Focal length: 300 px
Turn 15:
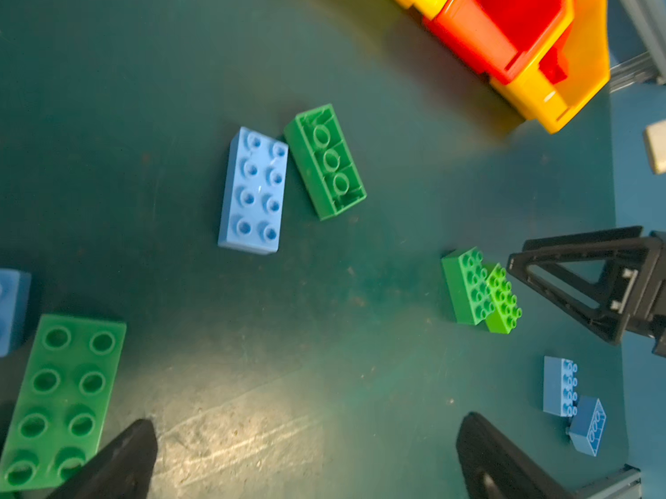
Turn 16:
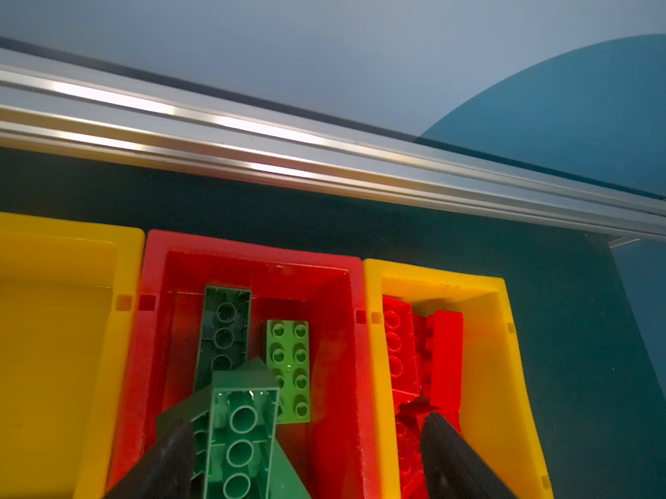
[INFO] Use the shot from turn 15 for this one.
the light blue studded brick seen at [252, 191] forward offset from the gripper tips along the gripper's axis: 0.11 m
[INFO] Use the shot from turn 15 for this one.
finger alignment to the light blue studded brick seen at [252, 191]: 0.03 m left / 0.04 m up
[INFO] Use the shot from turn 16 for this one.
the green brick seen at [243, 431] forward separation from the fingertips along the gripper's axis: 0.03 m
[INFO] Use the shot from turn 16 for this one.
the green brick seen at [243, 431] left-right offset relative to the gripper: 0.03 m left
